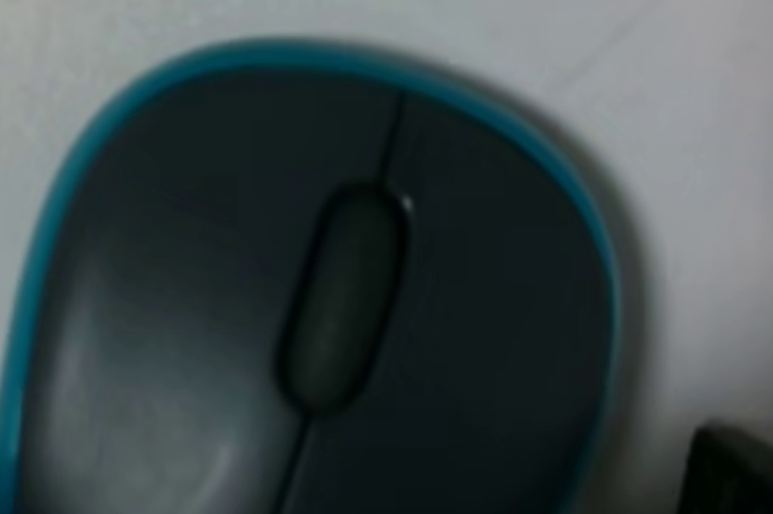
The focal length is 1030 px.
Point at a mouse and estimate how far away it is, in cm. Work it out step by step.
Location: (305, 385)
Opposite edges: (12, 321), (591, 447)
Apparent span = √((591 - 12)² + (447 - 321)²) = 593 px
Physical span ≈ 5.3 cm
Depth = focal length · physical span / apparent span = 1030 · 5.3 / 593 = 9.2 cm
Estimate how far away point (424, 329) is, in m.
0.089
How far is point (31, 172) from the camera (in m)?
0.116
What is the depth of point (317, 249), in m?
0.088
